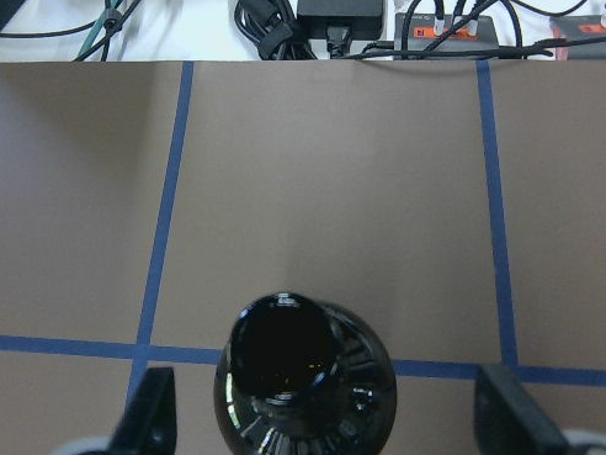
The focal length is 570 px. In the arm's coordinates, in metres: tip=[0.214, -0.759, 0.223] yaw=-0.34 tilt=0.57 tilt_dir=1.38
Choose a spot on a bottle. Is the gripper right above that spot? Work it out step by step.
Bottle: at (306, 393)
Going straight down, the gripper lands at: (322, 385)
Offset right in the image ≈ -0.003 m
Offset up in the image ≈ -0.005 m
Image right, in the arm's axes = (cos(yaw), sin(yaw)) = (cos(-0.34), sin(-0.34)) = (0.943, -0.333)
Image up, in the arm's axes = (-sin(yaw), cos(yaw)) = (0.333, 0.943)
Move = offset right · image right + offset up · image up = -0.003 · (0.943, -0.333) + (-0.005) · (0.333, 0.943) = (-0.004, -0.004) m
Goal = tip + move = (0.214, -0.759) + (-0.004, -0.004) = (0.210, -0.763) m
Length of the move = √((-0.004)² + (-0.004)²) = 0.006 m
Lined up (within 0.02 m)? 0.006 < 0.02, so yes
